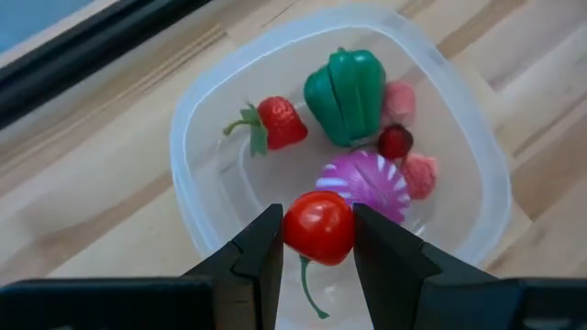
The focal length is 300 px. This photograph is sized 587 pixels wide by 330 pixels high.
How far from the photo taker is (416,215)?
0.206 metres

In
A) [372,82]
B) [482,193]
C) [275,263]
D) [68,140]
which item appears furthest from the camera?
[482,193]

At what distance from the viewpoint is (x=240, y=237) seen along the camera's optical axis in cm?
7.5

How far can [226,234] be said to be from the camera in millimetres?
194

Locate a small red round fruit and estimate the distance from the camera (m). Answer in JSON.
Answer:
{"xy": [318, 227], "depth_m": 0.093}

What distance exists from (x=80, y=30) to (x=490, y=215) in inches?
12.18

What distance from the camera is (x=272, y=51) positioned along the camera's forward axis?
211 millimetres

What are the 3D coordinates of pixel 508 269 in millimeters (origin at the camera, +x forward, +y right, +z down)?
(207, 150, 72)

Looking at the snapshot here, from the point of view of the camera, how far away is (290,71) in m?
0.210

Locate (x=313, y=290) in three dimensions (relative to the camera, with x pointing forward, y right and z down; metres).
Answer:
(0.194, 0.011, 0.080)

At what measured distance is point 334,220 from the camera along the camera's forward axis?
0.094m

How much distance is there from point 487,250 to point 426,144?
3.38 inches

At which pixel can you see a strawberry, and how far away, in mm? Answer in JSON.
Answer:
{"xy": [277, 124], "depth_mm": 174}

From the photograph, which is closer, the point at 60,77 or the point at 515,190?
the point at 60,77

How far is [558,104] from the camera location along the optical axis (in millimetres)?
226

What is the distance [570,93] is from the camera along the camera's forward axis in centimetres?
22.9

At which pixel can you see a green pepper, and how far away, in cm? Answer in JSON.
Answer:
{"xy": [348, 92], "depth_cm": 16.6}

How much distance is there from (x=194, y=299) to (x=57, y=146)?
0.214 metres

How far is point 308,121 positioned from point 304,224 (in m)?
0.124

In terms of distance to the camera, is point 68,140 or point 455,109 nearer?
point 68,140
